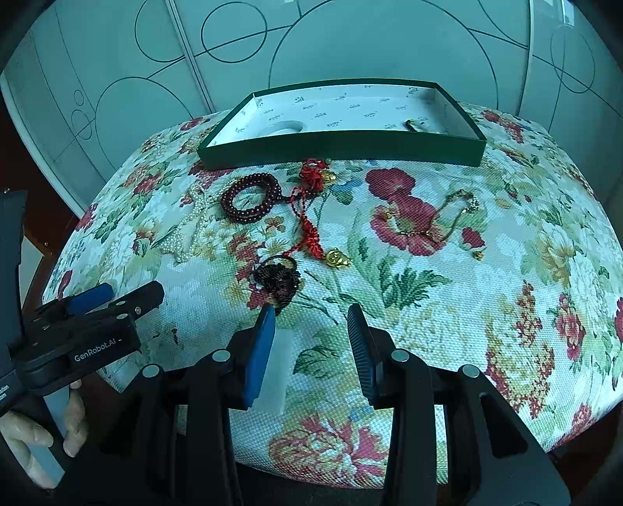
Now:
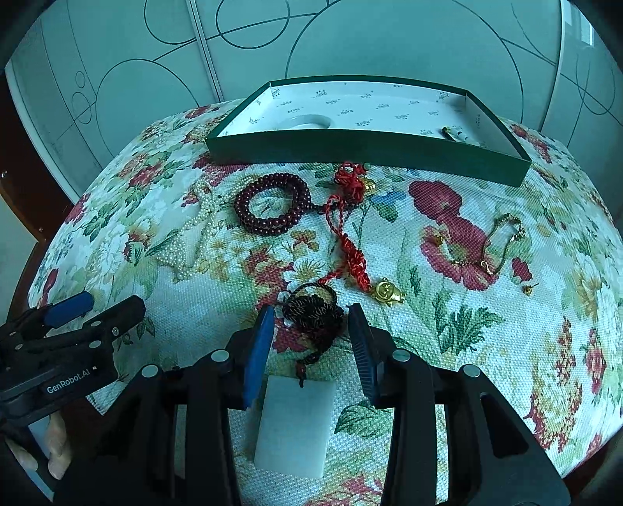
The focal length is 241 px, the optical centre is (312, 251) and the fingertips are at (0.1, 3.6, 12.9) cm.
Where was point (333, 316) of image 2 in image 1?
[291, 278]
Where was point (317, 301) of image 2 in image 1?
[280, 267]
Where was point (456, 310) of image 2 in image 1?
[400, 272]
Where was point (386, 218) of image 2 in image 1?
[342, 202]
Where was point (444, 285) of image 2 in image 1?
[390, 252]
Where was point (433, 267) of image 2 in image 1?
[380, 238]
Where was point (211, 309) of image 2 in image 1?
[202, 282]
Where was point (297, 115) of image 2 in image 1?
[276, 122]
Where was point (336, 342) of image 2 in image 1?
[295, 299]
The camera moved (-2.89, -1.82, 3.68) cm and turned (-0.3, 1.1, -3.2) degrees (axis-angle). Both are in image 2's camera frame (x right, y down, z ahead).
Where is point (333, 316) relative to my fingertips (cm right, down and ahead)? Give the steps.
Match in image 1: (291, 278)
Lens distortion: small
Corrected for the turn = (291, 278) rotated by (0.3, -1.1, 3.2) degrees = (285, 275)
Parallax in x = 285 − 333 = -48 px
Pixels from centre = 285 − 312 = -27 px
Depth = (focal length × move right − pixels from centre × move ahead) ÷ parallax = (241 × (-2.89) − (-27) × 3.68) ÷ (-48) = (-696.49 − (-99.36)) ÷ (-48) = -597.13 ÷ (-48) = 12.4 cm
Right of the camera ≈ 1.1 cm
Down from the camera ≈ 3.5 cm
Offset = (right, down, depth) − fingertips = (1.1, 3.5, 12.4) − (0.1, 3.6, 12.9) = (1.0, -0.1, -0.5) cm
Between the fingers? yes
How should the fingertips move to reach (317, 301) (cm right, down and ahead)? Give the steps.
Match in image 1: (280, 267)
Lens distortion: small
Corrected for the turn = (280, 267) rotated by (0.3, -1.1, 3.2) degrees = (274, 264)
Parallax in x = 274 − 317 = -43 px
Pixels from centre = 274 − 312 = -38 px
Depth = (focal length × move right − pixels from centre × move ahead) ÷ parallax = (241 × (-2.89) − (-38) × 3.68) ÷ (-43) = (-696.49 − (-139.84)) ÷ (-43) = -556.65 ÷ (-43) = 12.9 cm
Right of the camera = (x − centre x) × depth ÷ focal length = (317 − 312) × 12.9 ÷ 241 = 0.3 cm
Down from the camera = (y − centre y) × depth ÷ focal length = (301 − 251) × 12.9 ÷ 241 = 2.7 cm
Offset = (right, down, depth) − fingertips = (0.3, 2.7, 12.9) − (0.1, 3.6, 12.9) = (0.2, -0.9, 0.0) cm
Between the fingers? yes
